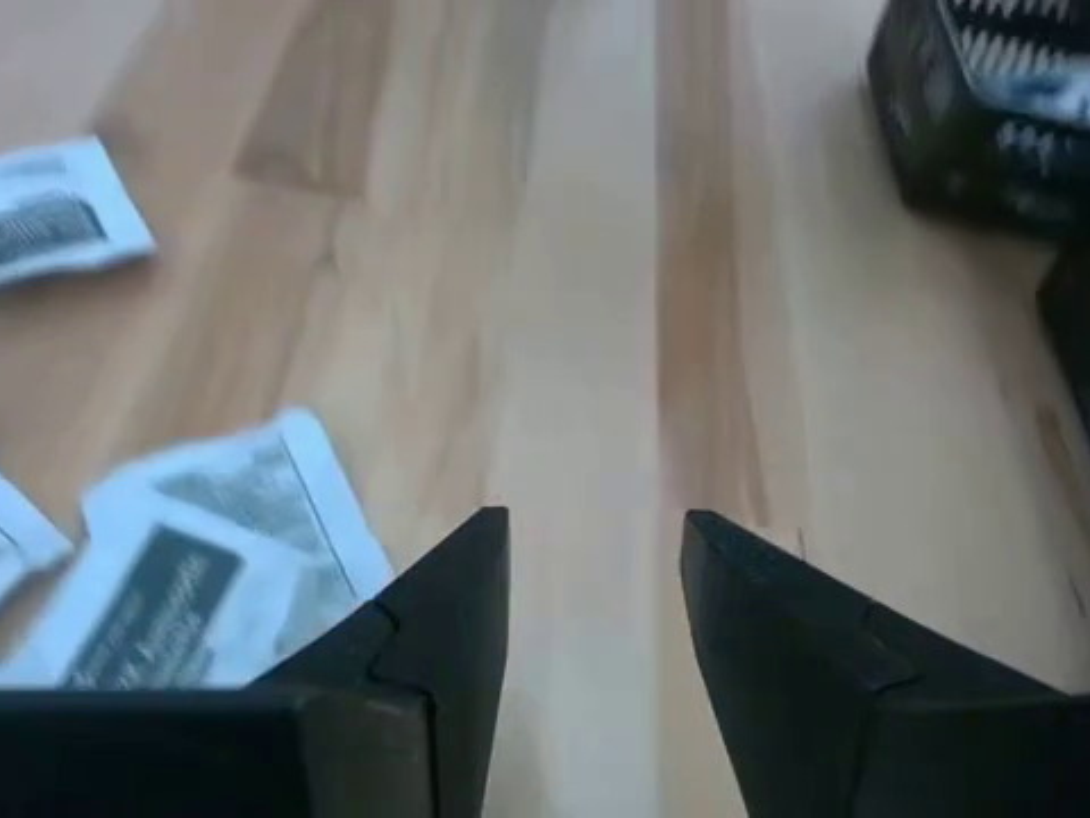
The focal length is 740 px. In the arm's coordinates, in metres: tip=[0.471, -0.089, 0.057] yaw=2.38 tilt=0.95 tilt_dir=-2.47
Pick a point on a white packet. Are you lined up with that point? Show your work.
White packet: at (14, 216)
Going straight down, the gripper lands at: (519, 650)
Error right in the image: about -0.137 m
Error up in the image: about 0.102 m
Image right, in the arm's axes = (cos(yaw), sin(yaw)) = (cos(2.38), sin(2.38)) = (-0.724, 0.690)
Image up, in the arm's axes = (-sin(yaw), cos(yaw)) = (-0.690, -0.724)
Move = error right * image right + error up * image up = -0.137 * (-0.724, 0.690) + 0.102 * (-0.690, -0.724) = (0.029, -0.168) m
Target = tip + move = (0.471, -0.089) + (0.029, -0.168) = (0.500, -0.257) m
Distance to move = sqrt(0.029^2 + (-0.168)^2) = 0.170 m
Lined up (within 0.02 m)? 0.170 >= 0.02, so no
